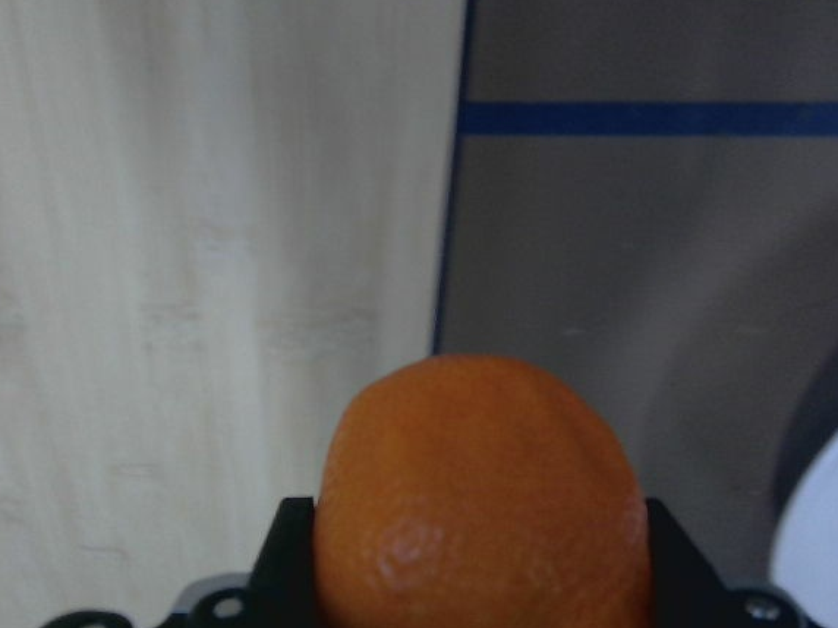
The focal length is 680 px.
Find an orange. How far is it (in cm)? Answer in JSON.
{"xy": [481, 521], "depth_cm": 11.8}
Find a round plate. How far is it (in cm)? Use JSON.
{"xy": [819, 546], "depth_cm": 27.2}
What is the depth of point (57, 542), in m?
0.265
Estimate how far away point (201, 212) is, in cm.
19.7
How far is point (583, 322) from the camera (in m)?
0.229
